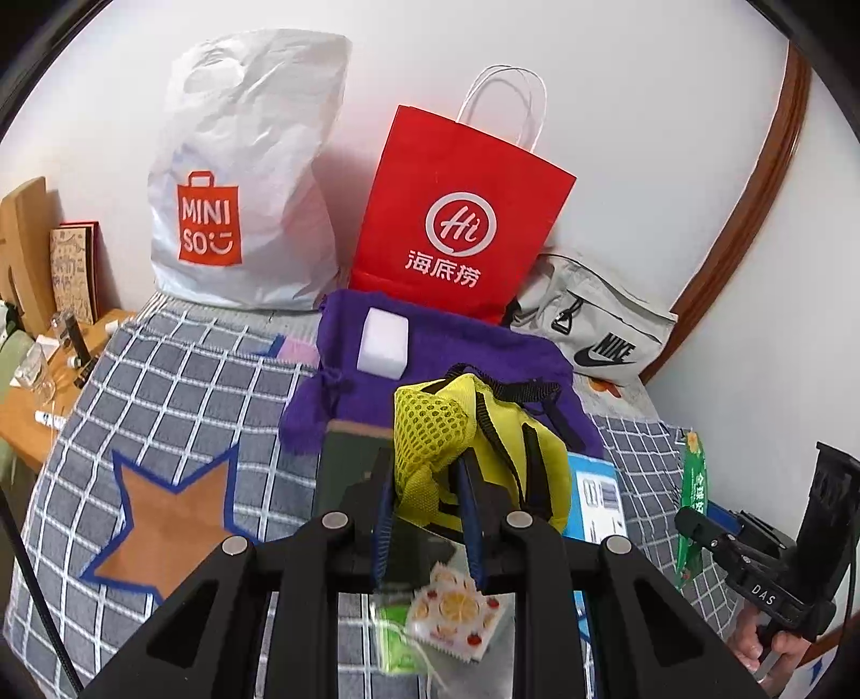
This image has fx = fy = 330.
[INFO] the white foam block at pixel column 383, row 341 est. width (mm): 54
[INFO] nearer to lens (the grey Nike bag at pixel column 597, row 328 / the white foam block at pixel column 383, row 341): white foam block
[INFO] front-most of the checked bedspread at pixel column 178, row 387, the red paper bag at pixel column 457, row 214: checked bedspread
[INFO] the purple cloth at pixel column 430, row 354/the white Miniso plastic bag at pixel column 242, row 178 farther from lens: purple cloth
